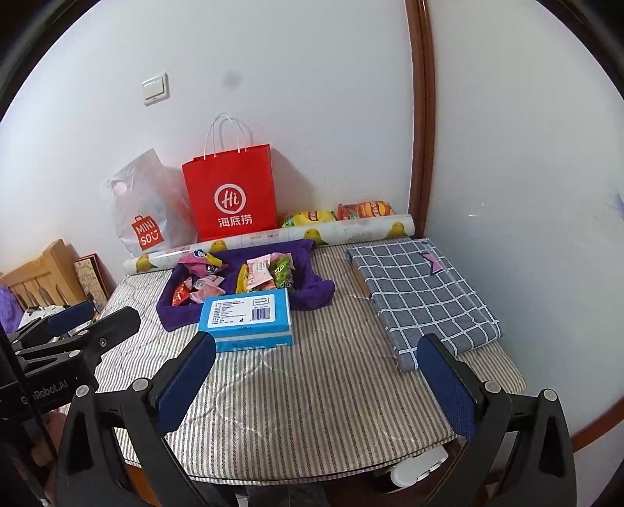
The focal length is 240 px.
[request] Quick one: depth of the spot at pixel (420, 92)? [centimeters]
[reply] Approximately 54.3 cm
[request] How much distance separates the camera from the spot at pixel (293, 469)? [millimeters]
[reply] Approximately 218 mm
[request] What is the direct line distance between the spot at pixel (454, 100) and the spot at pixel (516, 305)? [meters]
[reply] Approximately 0.552 m
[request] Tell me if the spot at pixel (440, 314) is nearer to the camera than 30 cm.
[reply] No
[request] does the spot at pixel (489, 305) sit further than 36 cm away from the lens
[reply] Yes
